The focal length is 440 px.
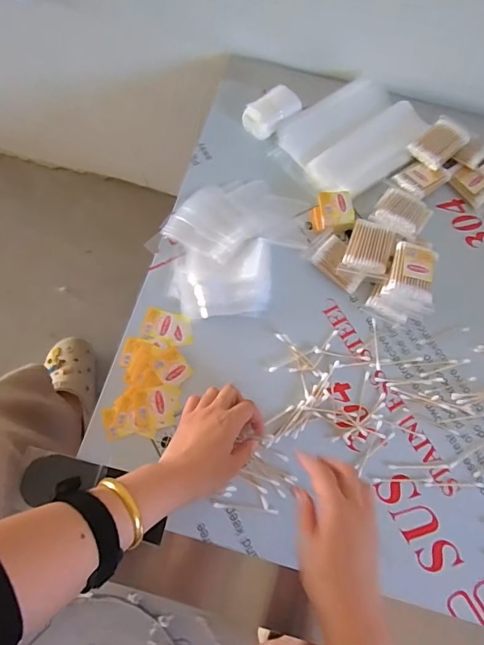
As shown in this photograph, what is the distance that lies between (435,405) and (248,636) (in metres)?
0.598

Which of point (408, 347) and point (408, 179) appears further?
point (408, 179)

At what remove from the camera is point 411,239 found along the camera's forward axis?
585mm

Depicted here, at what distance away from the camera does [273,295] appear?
1.883 ft

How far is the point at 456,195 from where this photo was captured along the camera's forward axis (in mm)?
652

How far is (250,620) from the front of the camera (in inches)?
32.48

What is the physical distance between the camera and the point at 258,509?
503 mm

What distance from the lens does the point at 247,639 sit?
81.4 centimetres

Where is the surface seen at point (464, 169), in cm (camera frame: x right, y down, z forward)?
(32.9, -22.7, 65.3)

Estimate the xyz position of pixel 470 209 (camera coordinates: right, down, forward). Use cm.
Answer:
(33.2, -16.4, 64.2)

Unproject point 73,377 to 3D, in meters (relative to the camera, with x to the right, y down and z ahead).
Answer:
(-0.344, 0.112, 0.900)

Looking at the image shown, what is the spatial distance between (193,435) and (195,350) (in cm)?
13.0

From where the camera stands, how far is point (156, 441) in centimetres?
52.1

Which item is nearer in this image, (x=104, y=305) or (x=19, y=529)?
(x=19, y=529)

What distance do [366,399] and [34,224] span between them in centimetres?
90.0

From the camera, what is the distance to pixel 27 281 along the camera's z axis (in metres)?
1.025

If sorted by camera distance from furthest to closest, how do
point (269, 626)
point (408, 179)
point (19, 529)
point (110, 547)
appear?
point (269, 626) > point (408, 179) > point (110, 547) > point (19, 529)

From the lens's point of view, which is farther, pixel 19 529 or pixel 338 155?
pixel 338 155

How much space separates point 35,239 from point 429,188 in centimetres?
87.6

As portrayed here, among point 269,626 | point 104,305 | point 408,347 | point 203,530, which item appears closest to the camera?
point 203,530

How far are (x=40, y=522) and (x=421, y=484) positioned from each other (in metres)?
0.410

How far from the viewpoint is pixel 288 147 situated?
2.189 feet

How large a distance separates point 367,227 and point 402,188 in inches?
3.71
